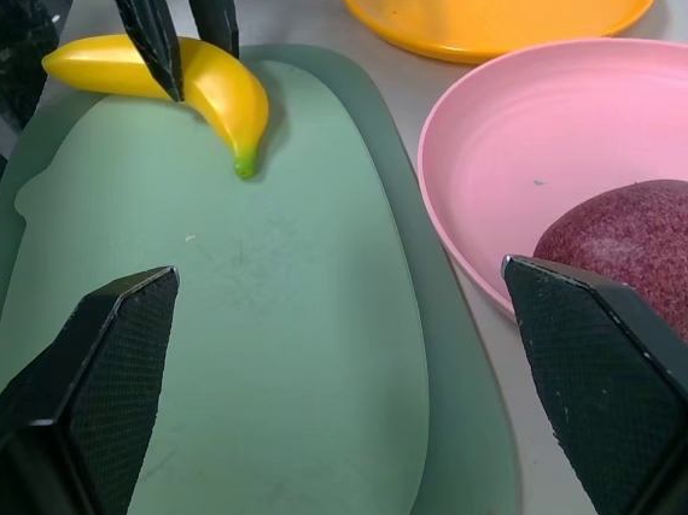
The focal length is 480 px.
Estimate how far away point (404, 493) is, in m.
0.15
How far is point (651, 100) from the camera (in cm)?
24.9
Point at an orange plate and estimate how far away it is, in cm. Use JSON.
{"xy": [453, 11], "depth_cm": 32.6}
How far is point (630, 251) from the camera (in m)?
0.15
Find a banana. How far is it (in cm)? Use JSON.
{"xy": [104, 64], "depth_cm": 26.6}
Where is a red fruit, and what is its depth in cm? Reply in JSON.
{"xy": [628, 234], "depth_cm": 15.3}
